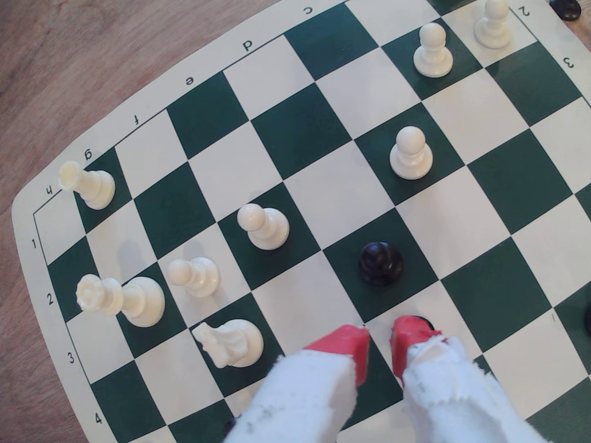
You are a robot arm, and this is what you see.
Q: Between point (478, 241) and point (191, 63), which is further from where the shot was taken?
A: point (191, 63)
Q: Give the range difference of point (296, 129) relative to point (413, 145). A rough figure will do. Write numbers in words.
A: four centimetres
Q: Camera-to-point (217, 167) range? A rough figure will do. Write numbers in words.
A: twenty-four centimetres
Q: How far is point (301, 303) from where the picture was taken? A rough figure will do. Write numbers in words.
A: twenty-two centimetres
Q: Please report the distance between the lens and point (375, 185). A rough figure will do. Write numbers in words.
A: twenty-two centimetres
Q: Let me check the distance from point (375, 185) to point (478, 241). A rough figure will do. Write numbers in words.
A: five centimetres
